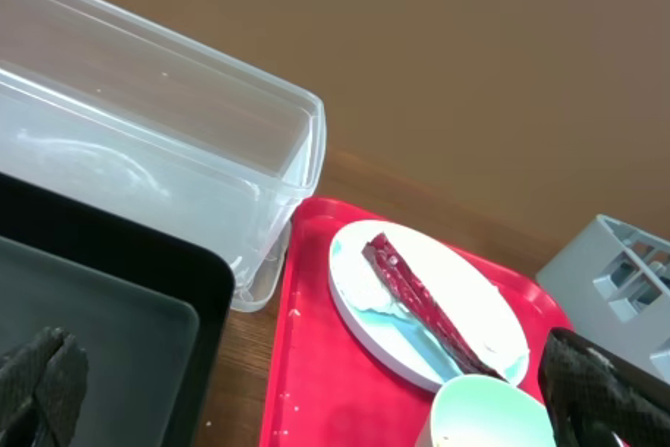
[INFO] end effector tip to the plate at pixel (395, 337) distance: 271 mm
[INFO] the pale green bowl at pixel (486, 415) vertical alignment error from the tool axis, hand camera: 196 mm down
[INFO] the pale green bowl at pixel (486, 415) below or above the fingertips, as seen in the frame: below
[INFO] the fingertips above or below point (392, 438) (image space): above
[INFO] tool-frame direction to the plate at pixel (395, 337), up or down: down
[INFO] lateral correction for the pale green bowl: 112 mm to the right
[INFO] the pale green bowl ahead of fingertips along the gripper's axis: 138 mm
